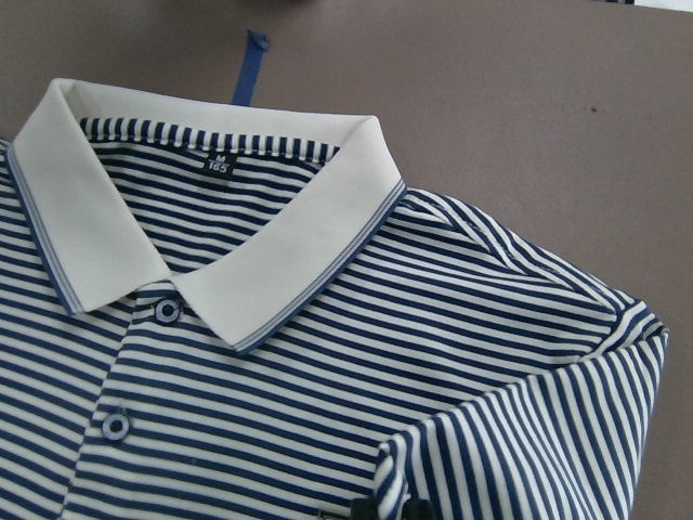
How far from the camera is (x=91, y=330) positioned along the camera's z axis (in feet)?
0.717

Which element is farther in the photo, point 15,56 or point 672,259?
point 15,56

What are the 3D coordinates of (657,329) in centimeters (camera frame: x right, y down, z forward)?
(13.5, 3.1, 21.8)

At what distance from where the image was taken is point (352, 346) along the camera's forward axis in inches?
8.63

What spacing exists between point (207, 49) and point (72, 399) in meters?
0.189

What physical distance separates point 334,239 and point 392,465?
9.9 cm

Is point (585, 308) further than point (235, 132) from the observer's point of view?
No

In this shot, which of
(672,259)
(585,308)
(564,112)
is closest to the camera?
(585,308)

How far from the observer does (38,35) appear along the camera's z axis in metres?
0.274

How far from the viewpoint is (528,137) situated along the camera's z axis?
0.853 ft

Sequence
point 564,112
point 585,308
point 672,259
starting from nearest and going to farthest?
point 585,308 < point 672,259 < point 564,112

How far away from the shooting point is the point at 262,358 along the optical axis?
0.216 metres

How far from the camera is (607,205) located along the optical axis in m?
0.248

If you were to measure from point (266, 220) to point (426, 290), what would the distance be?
3.24 inches

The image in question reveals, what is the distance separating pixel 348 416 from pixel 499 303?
3.25 inches

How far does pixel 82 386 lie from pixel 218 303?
0.212 feet

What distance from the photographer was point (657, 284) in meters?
0.235

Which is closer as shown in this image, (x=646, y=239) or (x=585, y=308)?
(x=585, y=308)

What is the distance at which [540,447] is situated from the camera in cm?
18.8

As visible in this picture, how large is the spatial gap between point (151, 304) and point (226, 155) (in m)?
0.080

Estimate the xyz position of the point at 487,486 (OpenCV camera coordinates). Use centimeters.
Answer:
(4.8, 7.9, 17.2)

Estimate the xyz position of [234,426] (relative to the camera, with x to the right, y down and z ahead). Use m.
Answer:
(-0.046, 0.069, 0.205)

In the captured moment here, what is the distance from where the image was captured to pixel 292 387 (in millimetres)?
212
